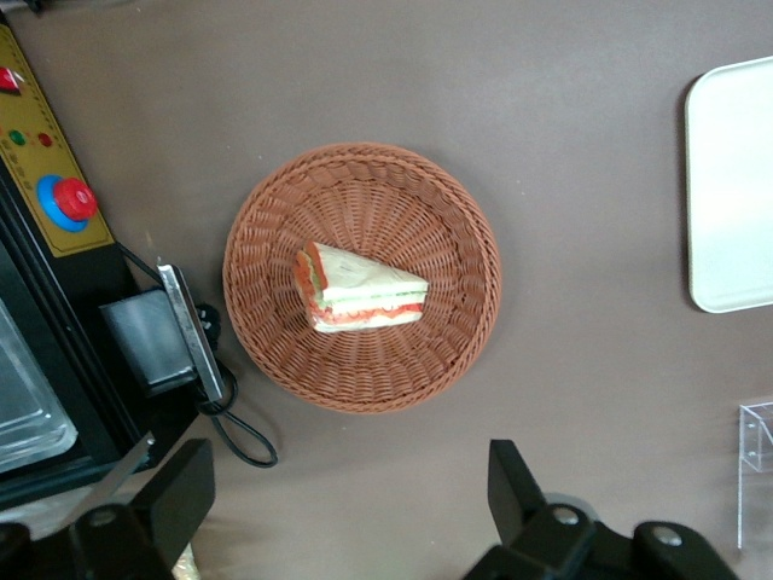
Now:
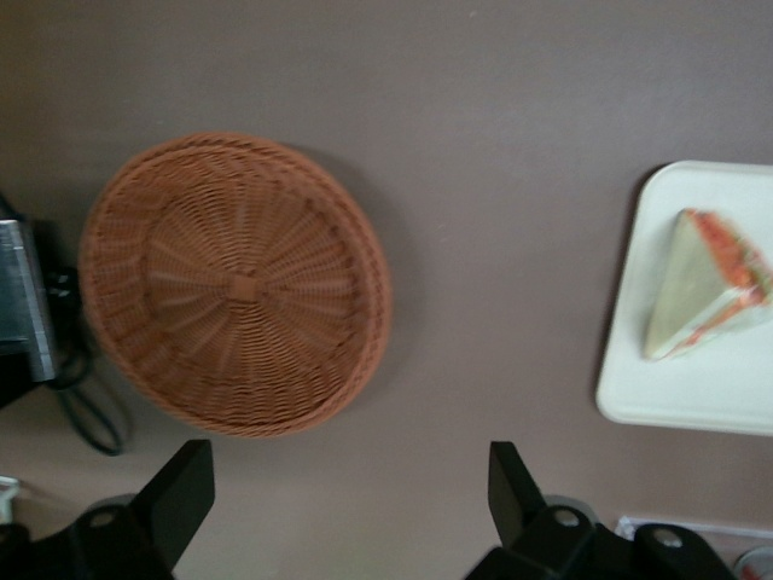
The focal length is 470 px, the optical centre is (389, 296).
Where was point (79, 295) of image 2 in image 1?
[218, 325]
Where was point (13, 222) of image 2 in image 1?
[170, 267]
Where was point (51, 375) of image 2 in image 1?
[221, 393]
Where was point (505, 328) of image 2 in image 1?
[594, 256]
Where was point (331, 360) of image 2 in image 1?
[450, 325]
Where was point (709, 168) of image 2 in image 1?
[740, 67]
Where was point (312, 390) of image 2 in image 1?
[441, 354]
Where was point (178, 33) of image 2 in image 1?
[263, 79]
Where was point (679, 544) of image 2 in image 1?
on the gripper
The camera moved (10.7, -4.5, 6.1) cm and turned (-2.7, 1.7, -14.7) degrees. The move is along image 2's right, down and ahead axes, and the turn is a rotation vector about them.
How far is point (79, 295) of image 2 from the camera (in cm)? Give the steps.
In image 1: (218, 325)
Lens distortion: small
Corrected for the turn = (218, 325) rotated by (2.7, -1.7, 14.7) degrees = (203, 257)
Disparity in x = 203 - 79 = 124 px
Pixels from centre = 203 - 389 = -186 px
Depth = (focal length * move right - pixels from centre * move ahead) / disparity = (470 * 10.7 - (-186) * 6.1) / 124 = (5029 - (-1134.6)) / 124 = 6163.6 / 124 = 49.7 cm
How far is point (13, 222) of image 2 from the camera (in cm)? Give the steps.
In image 1: (170, 267)
Lens distortion: small
Corrected for the turn = (170, 267) rotated by (2.7, -1.7, 14.7) degrees = (169, 187)
Disparity in x = 169 - 13 = 156 px
Pixels from centre = 169 - 389 = -220 px
Depth = (focal length * move right - pixels from centre * move ahead) / disparity = (470 * 10.7 - (-220) * 6.1) / 156 = (5029 - (-1342)) / 156 = 6371 / 156 = 40.8 cm
